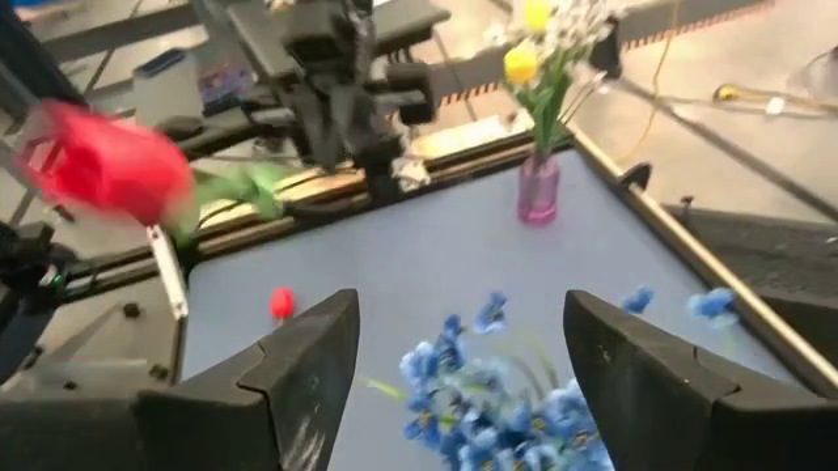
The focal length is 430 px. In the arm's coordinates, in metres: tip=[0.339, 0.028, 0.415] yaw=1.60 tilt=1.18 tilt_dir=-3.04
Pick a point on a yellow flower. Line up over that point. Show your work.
Yellow flower: pixel (521, 58)
Spot straight below the gripper: below the picture
Error right in the picture ≈ 0.076 m
Error up in the picture ≈ 0.396 m
Picture right, in the arm's axes = (cos(yaw), sin(yaw)) = (cos(1.60), sin(1.60)) = (-0.029, 1.000)
Picture up, in the arm's axes = (-sin(yaw), cos(yaw)) = (-1.000, -0.029)
Move = error right · picture right + error up · picture up = 0.076 · (-0.029, 1.000) + 0.396 · (-1.000, -0.029) = (-0.398, 0.065) m
New position = tip + move = (0.339, 0.028) + (-0.398, 0.065) = (-0.059, 0.093) m
Distance to move = √((-0.398)² + 0.065²) = 0.403 m
Lined up before moving (within 0.02 m)? 0.403 ≥ 0.02, so no
